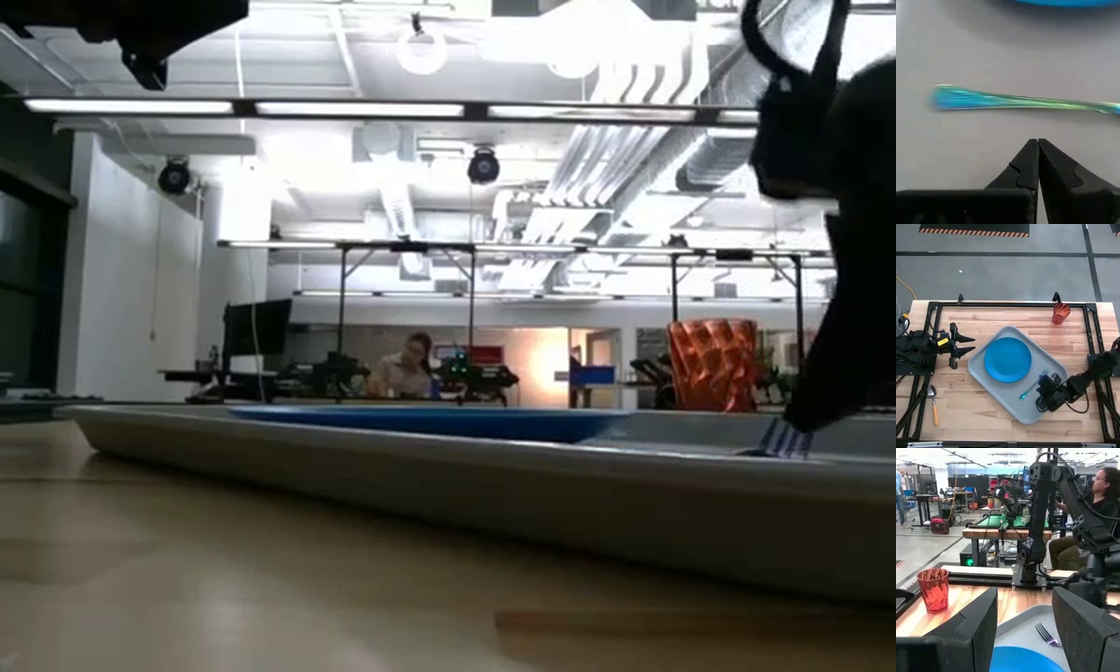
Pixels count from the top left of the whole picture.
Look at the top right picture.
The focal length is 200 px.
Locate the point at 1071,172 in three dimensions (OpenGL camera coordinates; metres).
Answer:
(0.022, -0.021, -0.067)

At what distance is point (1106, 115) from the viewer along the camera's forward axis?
0.120m

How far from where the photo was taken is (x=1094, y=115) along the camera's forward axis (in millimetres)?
122

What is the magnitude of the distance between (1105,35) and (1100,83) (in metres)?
0.036

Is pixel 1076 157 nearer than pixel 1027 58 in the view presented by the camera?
Yes

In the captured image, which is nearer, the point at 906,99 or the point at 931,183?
the point at 931,183

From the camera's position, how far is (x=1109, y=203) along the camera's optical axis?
1.42 inches

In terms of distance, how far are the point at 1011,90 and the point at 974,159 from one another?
5.4 cm

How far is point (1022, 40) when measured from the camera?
0.152 meters

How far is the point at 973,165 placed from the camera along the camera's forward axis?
5.39 inches

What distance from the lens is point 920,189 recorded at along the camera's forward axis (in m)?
0.144

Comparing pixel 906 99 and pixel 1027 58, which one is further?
pixel 906 99

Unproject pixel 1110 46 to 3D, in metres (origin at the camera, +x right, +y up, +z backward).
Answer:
(0.069, 0.044, -0.132)

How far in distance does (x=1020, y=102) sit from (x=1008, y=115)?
1.2 cm

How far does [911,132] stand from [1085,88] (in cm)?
13.1

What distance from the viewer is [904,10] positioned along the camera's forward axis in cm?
19.6

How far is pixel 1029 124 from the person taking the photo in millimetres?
132
